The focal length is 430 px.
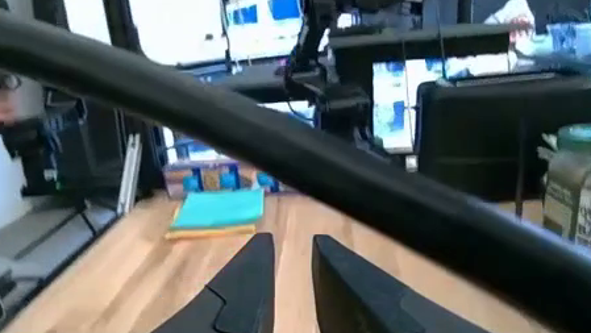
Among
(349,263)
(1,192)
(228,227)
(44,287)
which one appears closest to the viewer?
(349,263)

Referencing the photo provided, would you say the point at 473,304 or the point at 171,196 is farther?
the point at 171,196

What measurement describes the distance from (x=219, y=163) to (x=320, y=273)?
0.633 meters

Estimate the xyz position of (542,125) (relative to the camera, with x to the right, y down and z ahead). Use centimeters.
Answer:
(32.1, -5.3, 58.7)

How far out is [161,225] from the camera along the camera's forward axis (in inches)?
24.73

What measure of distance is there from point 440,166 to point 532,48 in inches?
99.84

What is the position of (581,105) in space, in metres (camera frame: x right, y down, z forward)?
(0.362, -0.077, 0.578)

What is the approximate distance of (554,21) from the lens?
2.485m

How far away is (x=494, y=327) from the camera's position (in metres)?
0.368

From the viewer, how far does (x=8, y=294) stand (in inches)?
16.67

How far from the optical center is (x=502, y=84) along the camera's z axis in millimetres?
594

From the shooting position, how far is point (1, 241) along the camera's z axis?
2.454 meters

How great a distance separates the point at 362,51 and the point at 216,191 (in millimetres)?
566

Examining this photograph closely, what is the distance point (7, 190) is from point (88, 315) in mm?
2920

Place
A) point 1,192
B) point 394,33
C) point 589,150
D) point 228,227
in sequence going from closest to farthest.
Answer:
point 589,150
point 228,227
point 394,33
point 1,192

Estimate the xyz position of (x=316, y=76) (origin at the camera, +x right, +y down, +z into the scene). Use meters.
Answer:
(0.036, -0.159, 0.771)

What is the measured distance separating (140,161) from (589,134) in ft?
2.177

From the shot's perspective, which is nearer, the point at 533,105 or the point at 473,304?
the point at 473,304

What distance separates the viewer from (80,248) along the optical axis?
575mm

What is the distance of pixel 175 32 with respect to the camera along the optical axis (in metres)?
3.018

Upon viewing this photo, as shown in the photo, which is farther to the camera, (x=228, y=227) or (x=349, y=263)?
(x=228, y=227)

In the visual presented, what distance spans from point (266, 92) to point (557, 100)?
0.530m

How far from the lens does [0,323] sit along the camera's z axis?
399 millimetres
